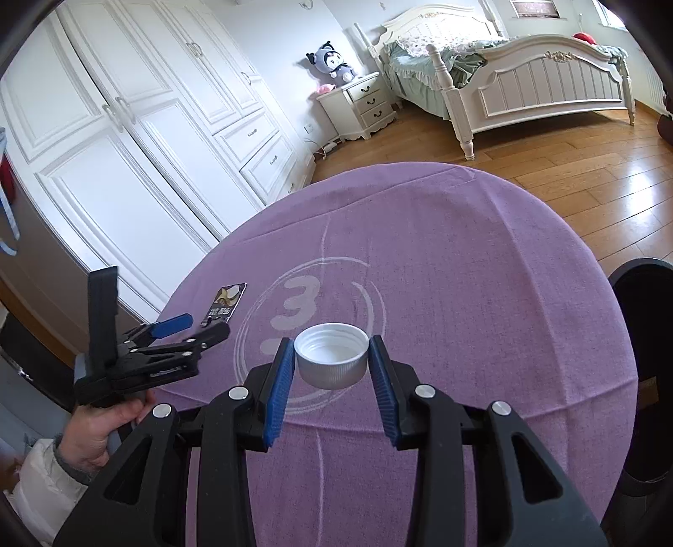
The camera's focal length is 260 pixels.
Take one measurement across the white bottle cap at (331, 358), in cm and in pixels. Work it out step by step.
Physical size: about 3.3 cm
Edges: (331, 322), (331, 390)
Size in pixels = 390 - 322 = 68 px
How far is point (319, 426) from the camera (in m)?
0.147
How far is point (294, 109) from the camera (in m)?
2.157
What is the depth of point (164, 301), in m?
0.647
